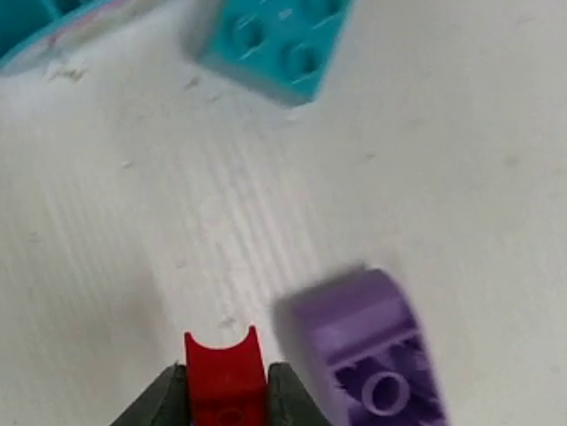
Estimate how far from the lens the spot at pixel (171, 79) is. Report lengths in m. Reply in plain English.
Seen from the camera, the spot at pixel (171, 79) lies at a depth of 0.195 metres.
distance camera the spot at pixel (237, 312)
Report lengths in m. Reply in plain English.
The z-distance from the camera to the spot at pixel (237, 312) is 0.205 metres.
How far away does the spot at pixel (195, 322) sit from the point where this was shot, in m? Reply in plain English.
The distance between the lens and the spot at pixel (195, 322) is 0.201 metres.
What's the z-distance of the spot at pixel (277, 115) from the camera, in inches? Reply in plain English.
The camera sees the spot at pixel (277, 115) at a depth of 8.1 inches.
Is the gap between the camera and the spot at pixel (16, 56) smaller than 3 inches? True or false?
False.
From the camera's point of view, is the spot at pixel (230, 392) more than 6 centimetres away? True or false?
True.
